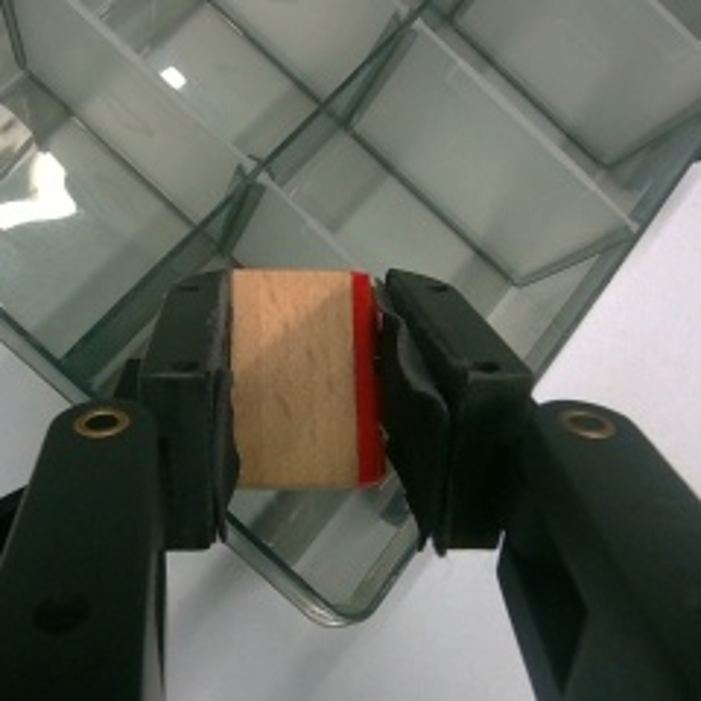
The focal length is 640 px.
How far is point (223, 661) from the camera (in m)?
0.137
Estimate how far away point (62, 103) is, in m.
0.150
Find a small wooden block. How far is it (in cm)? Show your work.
Position in the image: (308, 433)
Opposite edges: (301, 273), (311, 486)
Span in pixels = √((311 - 301)² + (486 - 273)²) = 213 px
Actual span ≈ 3.2 cm
Depth = focal length · actual span / span in pixels = 640 · 3.2 / 213 = 9.6 cm
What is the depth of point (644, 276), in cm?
17.9
